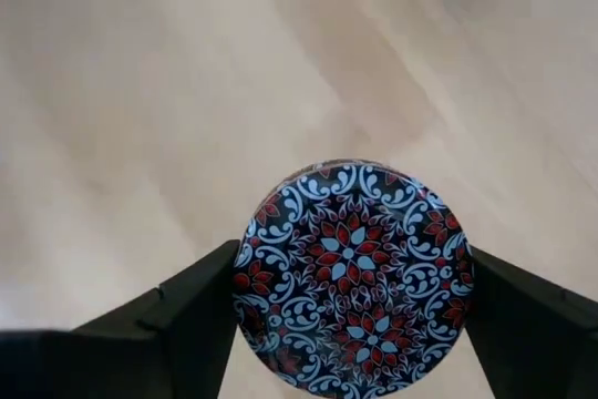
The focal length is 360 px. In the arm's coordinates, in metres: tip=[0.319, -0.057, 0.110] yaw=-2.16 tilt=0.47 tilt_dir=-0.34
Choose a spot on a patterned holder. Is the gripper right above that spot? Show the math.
Patterned holder: pixel (350, 276)
Where the gripper would land: (352, 259)
Gap right in the picture ~ 0.001 m
Gap up in the picture ~ -0.003 m
Picture right, in the arm's axes = (cos(yaw), sin(yaw)) = (cos(-2.16), sin(-2.16)) = (-0.556, -0.831)
Picture up, in the arm's axes = (-sin(yaw), cos(yaw)) = (0.831, -0.556)
Move = gap right * picture right + gap up * picture up = 0.001 * (-0.556, -0.831) + (-0.003) * (0.831, -0.556) = (-0.003, 0.001) m
Target = tip + move = (0.319, -0.057) + (-0.003, 0.001) = (0.316, -0.056) m
Length of the move = sqrt((-0.003)**2 + 0.001**2) = 0.003 m
Lined up (within 0.02 m)? 0.003 < 0.02, so yes
